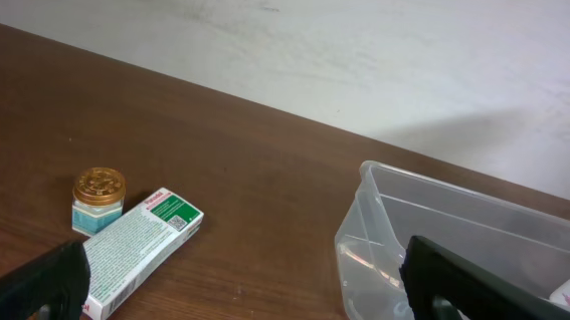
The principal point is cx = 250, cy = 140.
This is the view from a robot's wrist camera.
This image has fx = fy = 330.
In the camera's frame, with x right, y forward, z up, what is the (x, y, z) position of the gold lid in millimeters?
(-122, 266, -36)

